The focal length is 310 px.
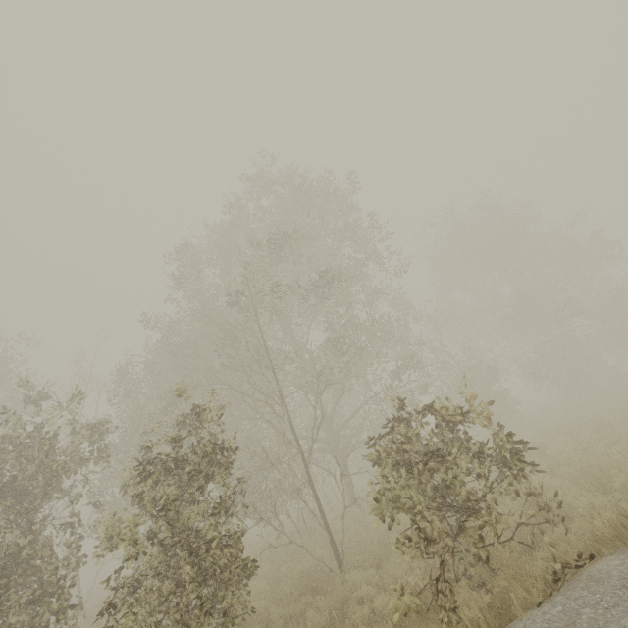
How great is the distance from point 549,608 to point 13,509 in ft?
35.2

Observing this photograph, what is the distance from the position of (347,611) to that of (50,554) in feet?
20.8

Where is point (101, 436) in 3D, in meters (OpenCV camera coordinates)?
(-5.98, 3.44, 8.84)

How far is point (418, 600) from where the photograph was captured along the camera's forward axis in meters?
4.73

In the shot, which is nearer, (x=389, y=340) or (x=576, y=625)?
(x=576, y=625)

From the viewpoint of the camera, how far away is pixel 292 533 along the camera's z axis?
1408 cm

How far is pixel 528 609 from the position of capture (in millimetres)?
4410

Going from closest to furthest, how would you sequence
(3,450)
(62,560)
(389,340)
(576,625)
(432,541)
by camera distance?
(576,625)
(432,541)
(62,560)
(3,450)
(389,340)

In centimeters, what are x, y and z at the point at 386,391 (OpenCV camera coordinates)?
(340, 364, 1482)

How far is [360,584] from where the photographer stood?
714 centimetres

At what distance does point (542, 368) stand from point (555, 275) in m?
9.36

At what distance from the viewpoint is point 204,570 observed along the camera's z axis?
528cm

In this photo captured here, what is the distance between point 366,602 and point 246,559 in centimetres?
318

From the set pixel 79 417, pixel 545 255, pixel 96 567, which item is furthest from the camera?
pixel 96 567

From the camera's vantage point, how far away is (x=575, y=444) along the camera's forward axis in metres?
10.3

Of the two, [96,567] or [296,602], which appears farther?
[96,567]

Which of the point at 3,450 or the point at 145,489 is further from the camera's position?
the point at 3,450

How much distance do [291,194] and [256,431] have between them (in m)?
13.1

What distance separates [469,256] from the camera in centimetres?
2902

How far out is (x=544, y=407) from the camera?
23.2m

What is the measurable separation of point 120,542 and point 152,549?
79 cm

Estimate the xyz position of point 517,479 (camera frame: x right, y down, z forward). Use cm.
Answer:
(355, 289, 548)

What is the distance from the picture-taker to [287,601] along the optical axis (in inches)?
292
